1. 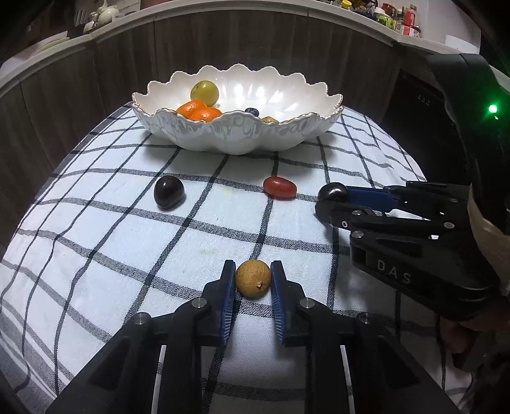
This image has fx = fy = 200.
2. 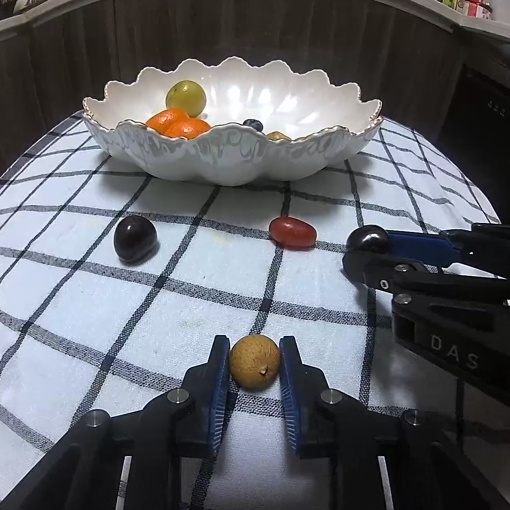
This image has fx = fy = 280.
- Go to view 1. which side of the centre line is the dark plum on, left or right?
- Right
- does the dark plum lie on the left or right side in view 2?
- Right
